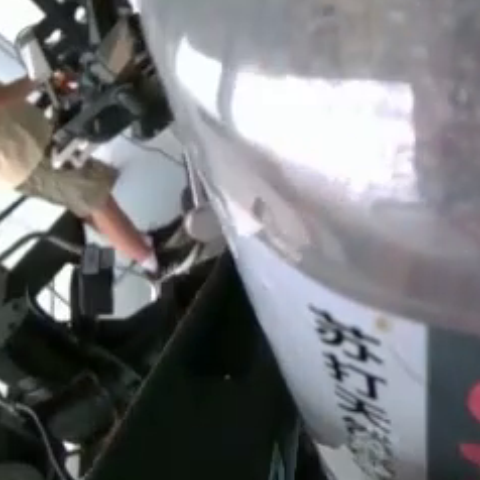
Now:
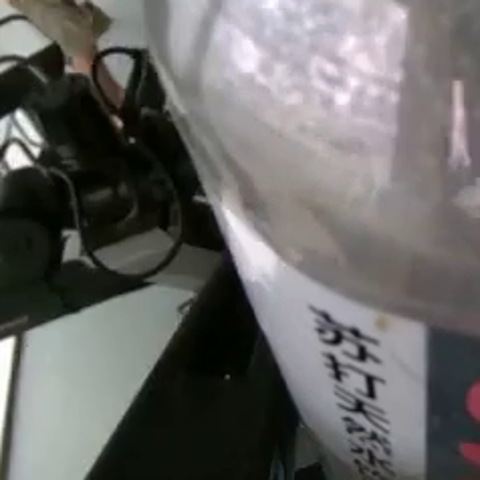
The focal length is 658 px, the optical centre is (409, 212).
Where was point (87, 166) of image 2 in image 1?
[50, 395]
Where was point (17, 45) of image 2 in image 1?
[37, 220]
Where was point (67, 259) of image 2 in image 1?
out of view
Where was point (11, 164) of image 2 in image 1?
out of view
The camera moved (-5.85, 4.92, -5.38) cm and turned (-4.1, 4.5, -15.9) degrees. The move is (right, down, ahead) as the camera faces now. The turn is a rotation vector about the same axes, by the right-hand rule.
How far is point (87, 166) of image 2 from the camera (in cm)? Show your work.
Same point in image 1: (50, 395)
Lens distortion: small
With the camera's turn undone = (50, 395) rotated by (4.1, -4.5, 15.9) degrees = (-47, 238)
Disparity in x = -47 − 87 = -134 px
Pixels from centre = -47 − 409 = -456 px
Depth = (focal length × move right − pixels from centre × move ahead) ÷ disparity = (658 × (-5.85) − (-456) × (-5.38)) ÷ (-134) = (-3849.3 − 2453.28) ÷ (-134) = -6302.58 ÷ (-134) = 47.0 cm
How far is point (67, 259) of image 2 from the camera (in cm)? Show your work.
Same point in image 1: out of view, so can't triangulate
Depth ≈ 50.5 cm
